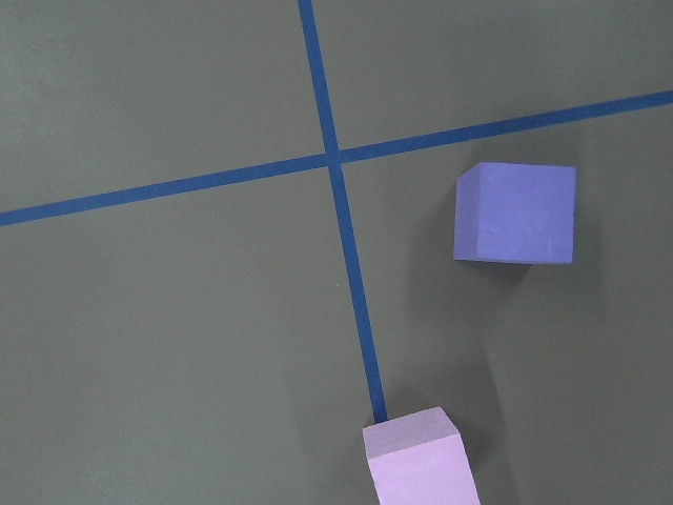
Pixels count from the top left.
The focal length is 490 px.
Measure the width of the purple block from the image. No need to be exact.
78 mm
